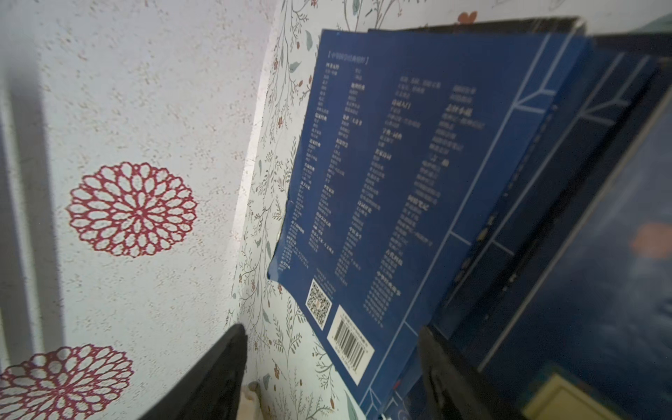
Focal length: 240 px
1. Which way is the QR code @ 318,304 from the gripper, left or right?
left
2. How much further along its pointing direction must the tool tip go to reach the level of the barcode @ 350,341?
0.033 meters
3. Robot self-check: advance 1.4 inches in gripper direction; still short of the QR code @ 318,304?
yes
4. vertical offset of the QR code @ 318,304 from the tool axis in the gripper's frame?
down: 0.049 meters
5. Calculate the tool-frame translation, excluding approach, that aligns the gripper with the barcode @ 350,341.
right: 0.010 meters, down: 0.048 meters
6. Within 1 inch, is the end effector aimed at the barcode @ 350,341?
no
